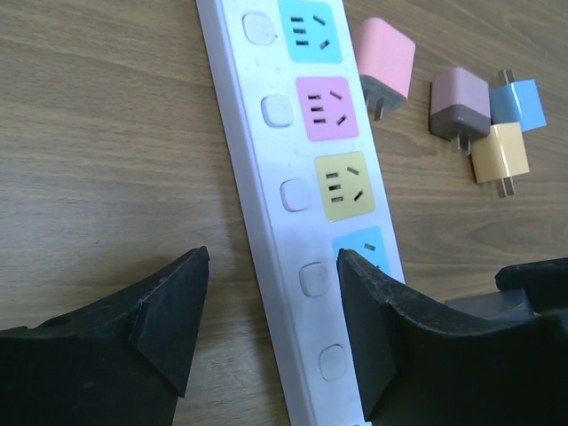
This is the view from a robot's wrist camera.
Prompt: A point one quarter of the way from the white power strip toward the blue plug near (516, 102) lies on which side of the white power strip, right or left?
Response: right

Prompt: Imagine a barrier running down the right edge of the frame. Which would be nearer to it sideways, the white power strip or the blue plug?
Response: the blue plug

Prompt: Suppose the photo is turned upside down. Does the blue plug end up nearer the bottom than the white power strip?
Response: yes

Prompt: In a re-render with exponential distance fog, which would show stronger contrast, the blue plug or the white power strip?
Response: the white power strip

